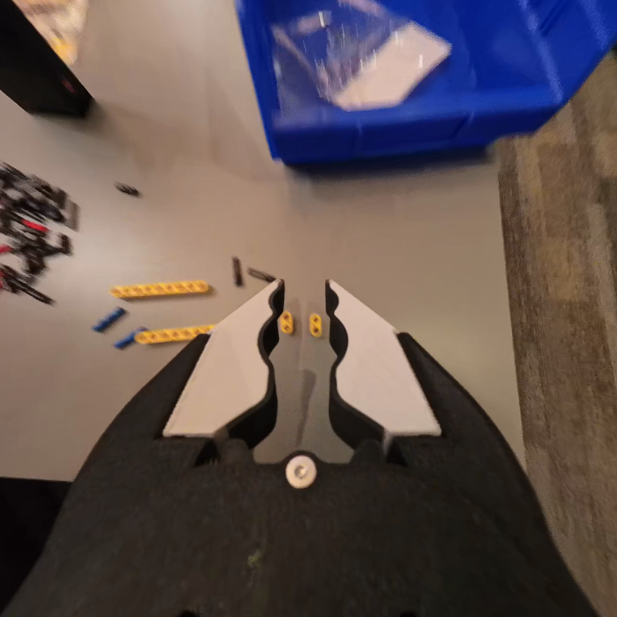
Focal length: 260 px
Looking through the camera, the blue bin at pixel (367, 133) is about 18.0 cm away.
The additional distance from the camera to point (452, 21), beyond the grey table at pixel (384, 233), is 3.6 cm.
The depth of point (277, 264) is 20.8 cm.
